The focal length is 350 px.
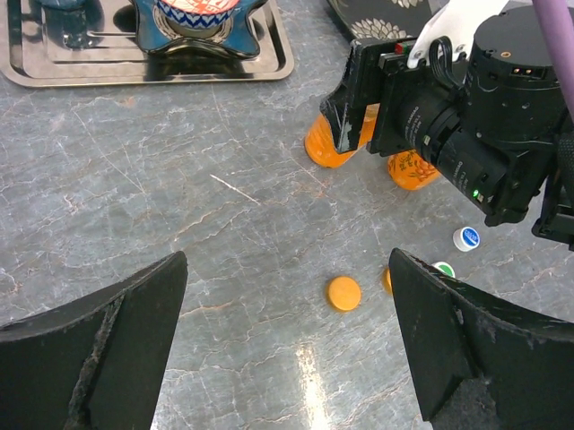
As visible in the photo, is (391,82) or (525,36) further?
(391,82)

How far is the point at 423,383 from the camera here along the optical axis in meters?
0.113

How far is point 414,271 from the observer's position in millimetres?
121

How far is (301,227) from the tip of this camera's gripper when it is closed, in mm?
268

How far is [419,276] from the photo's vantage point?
0.117 metres

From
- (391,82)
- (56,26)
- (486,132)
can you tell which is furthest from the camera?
(56,26)

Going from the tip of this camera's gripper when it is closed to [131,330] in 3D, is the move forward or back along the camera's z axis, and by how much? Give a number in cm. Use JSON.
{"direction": "back", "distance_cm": 5.2}

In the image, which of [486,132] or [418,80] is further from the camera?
[418,80]

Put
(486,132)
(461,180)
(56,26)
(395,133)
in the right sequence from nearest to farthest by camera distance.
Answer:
(486,132) < (461,180) < (395,133) < (56,26)

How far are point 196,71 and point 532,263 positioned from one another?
20.73 inches

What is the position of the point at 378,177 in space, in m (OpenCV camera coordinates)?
(0.115, -0.051, 0.471)

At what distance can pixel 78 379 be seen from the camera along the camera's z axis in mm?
74

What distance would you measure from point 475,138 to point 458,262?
27.1 cm

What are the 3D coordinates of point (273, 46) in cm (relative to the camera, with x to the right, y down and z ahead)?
(-2.8, -24.6, 50.5)

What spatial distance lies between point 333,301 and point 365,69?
0.237m

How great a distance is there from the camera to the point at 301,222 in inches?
16.50

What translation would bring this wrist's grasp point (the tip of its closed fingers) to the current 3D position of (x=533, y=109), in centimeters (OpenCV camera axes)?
(12.5, -7.3, 2.9)

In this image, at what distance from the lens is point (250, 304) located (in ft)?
1.218

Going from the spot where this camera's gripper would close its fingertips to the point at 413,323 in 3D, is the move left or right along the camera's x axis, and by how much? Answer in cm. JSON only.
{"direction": "right", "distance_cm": 4.4}

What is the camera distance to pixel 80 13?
1.458 ft

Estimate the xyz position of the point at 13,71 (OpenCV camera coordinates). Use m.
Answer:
(-0.311, -0.162, 0.388)

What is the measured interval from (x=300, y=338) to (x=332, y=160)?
21.3 cm

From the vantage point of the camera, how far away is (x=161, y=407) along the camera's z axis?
12.53 inches

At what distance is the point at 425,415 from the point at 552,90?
160 millimetres

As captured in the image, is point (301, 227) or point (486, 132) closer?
point (486, 132)

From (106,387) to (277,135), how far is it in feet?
1.306

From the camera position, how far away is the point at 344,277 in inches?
15.61
